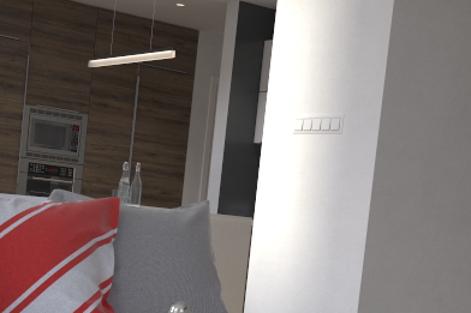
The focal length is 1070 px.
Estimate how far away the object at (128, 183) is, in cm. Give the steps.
Endpoints: (128, 162), (123, 203)
True span ≈ 25.3 cm
Span in pixels = √((128 − 123)² + (203 − 162)²) = 41 px
Depth = focal length × true span / span in pixels = 1070 × 25.3 / 41 = 660.3 cm
